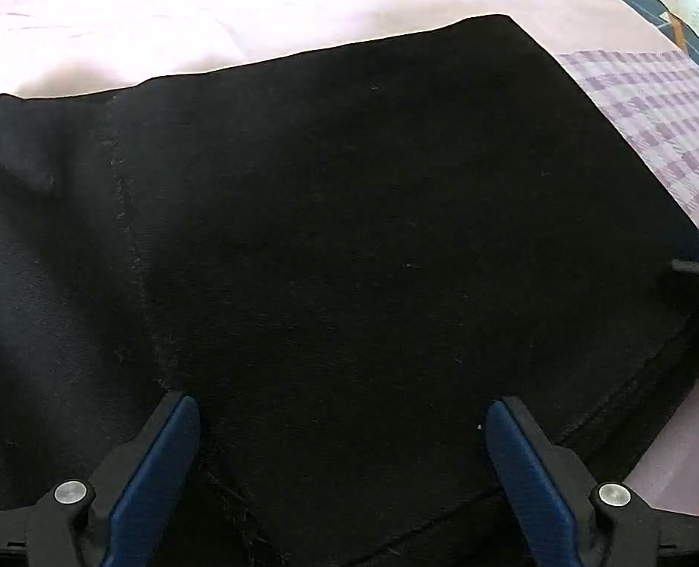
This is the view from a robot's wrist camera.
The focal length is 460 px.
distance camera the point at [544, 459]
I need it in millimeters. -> Close to 81 millimeters.
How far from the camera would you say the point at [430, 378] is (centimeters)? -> 12.1 centimeters or so.
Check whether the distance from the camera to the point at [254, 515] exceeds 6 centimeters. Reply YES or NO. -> YES
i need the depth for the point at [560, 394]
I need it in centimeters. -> I'd say 12.2 centimeters.
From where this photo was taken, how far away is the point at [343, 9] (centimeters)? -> Its depth is about 23.5 centimeters.
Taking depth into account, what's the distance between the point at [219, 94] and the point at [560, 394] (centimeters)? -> Close to 16.0 centimeters.
